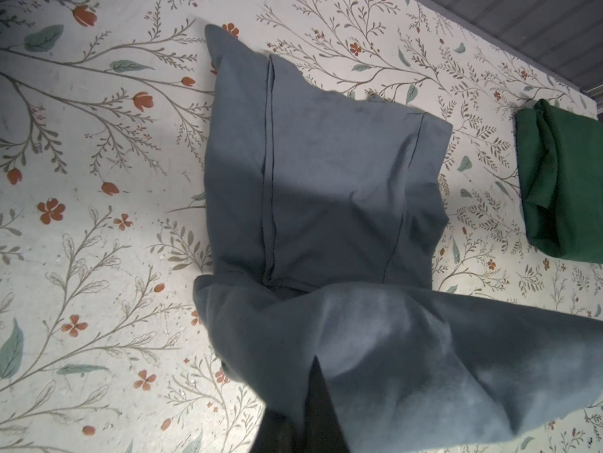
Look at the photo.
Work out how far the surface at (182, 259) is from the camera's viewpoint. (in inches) 8.3in
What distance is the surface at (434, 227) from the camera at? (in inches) 11.8in
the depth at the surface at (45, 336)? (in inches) 6.8in
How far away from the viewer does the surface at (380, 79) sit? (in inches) 12.4in
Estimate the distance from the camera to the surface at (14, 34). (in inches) 7.2in
